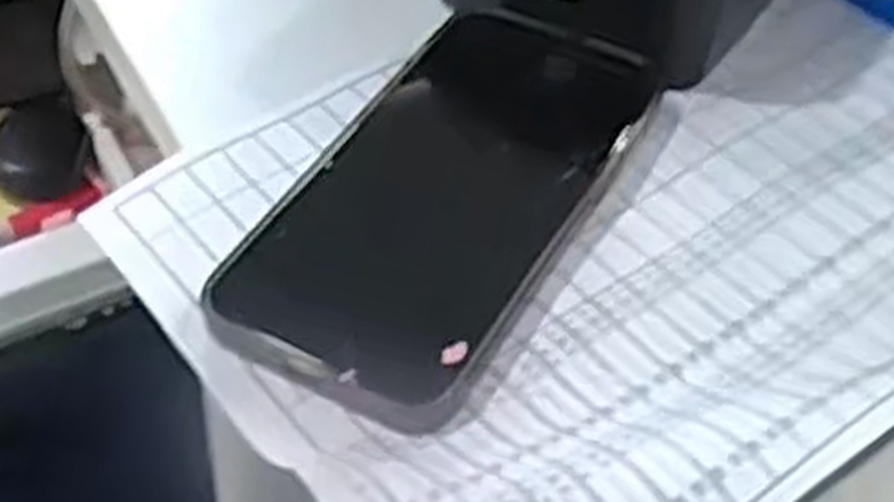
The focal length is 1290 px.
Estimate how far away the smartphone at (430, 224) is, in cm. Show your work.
Edges: (546, 26), (306, 386)
Actual size across the line of sight ≈ 13.4 cm
Size in pixels = sqrt((546 - 306)^2 + (386 - 26)^2) = 433 px
Distance = focal length * actual size / size in pixels = 1290 * 13.4 / 433 = 39.9 cm
